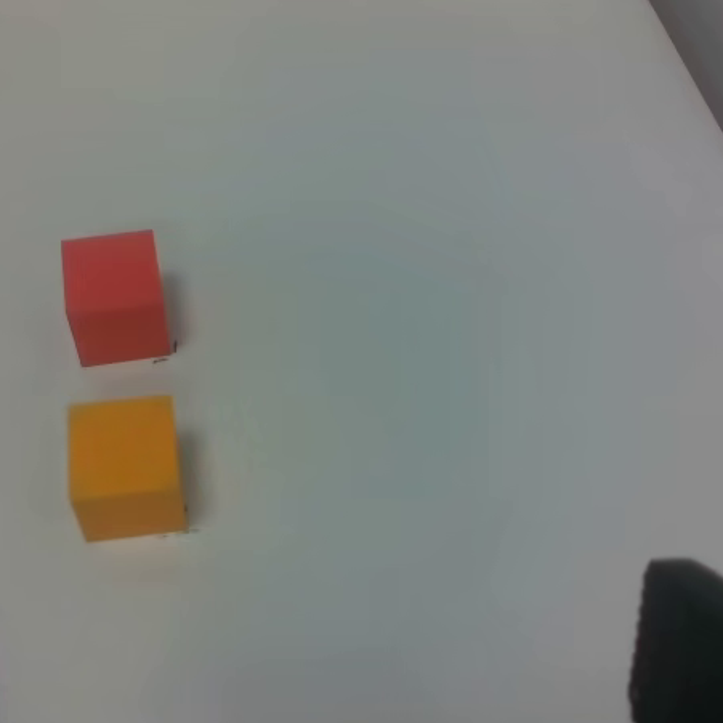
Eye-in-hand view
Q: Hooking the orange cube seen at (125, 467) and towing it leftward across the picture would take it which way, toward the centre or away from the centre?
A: away from the centre
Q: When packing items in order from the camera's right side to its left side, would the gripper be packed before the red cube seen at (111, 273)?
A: yes
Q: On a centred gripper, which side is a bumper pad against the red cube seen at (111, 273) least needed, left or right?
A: right
